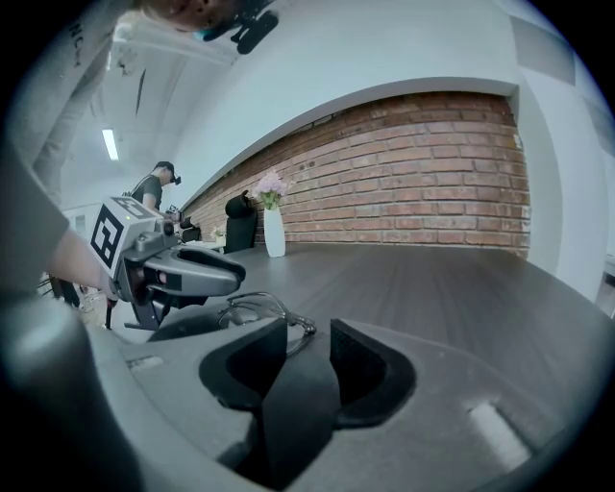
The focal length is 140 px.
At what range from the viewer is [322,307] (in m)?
0.20

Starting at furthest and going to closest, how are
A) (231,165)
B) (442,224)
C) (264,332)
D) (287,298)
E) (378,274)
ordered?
1. (231,165)
2. (442,224)
3. (378,274)
4. (287,298)
5. (264,332)

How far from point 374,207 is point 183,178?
2.96m

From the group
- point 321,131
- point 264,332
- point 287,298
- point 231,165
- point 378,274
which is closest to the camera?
point 264,332

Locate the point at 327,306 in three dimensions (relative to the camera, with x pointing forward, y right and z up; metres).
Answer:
(0.205, 0.028, -0.089)

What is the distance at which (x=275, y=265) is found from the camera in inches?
17.64

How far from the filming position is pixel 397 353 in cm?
5.2

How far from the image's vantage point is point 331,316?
179 millimetres

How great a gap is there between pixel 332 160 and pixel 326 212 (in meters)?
0.28

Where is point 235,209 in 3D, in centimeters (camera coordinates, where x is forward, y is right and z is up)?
(104.9, -56.5, 28.1)

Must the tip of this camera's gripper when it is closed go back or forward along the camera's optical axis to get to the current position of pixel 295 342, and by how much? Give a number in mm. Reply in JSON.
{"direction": "forward", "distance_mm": 31}

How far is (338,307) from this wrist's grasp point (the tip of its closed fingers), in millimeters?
112

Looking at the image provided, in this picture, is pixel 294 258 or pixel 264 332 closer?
pixel 264 332

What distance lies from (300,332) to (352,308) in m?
0.08

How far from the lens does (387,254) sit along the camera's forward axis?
1.506 feet

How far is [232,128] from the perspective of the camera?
929 mm

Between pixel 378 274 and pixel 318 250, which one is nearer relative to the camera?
pixel 378 274

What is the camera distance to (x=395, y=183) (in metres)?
0.56

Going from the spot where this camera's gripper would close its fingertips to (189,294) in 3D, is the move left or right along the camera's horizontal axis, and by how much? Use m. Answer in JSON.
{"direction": "left", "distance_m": 0.117}

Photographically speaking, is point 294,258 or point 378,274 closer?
point 378,274

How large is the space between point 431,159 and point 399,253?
442 mm

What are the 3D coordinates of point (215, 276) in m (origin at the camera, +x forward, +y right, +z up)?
(0.135, -0.097, -0.032)

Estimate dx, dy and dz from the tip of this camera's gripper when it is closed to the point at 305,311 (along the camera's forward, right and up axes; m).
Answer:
(0.089, 0.003, -0.041)

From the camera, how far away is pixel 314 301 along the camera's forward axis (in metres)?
0.22

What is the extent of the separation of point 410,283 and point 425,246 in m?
0.41

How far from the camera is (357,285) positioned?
258 millimetres

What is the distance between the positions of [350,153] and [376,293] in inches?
27.07
